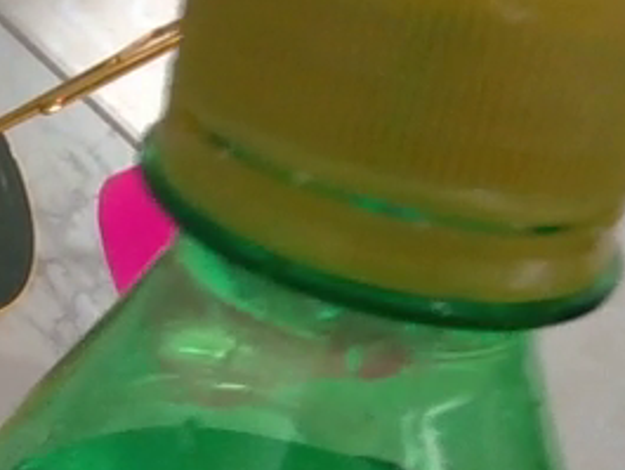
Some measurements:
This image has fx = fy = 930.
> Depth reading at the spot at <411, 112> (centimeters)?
6 cm
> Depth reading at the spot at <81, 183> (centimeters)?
60 cm
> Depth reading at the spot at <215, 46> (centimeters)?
6 cm
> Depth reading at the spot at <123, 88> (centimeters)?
68 cm
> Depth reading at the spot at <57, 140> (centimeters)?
60 cm
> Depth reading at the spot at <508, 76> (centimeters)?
6 cm
